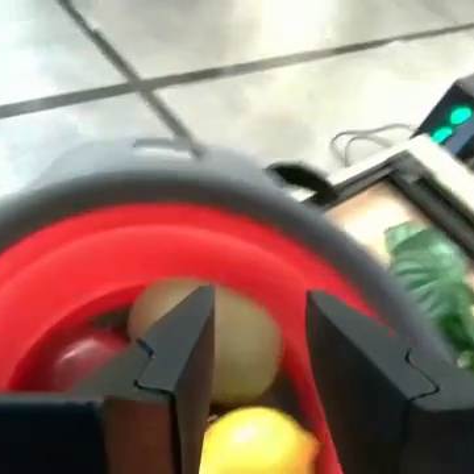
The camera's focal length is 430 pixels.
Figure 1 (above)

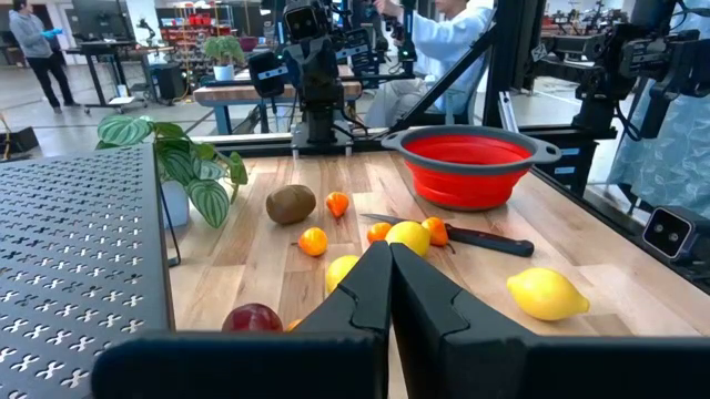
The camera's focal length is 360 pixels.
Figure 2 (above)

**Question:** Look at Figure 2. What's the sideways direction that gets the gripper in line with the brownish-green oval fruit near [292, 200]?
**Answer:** left

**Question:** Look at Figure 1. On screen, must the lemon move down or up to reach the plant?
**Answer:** up

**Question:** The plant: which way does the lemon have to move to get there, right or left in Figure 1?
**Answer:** right

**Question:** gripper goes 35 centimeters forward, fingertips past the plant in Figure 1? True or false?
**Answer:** true

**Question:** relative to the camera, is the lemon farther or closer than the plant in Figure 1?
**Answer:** closer

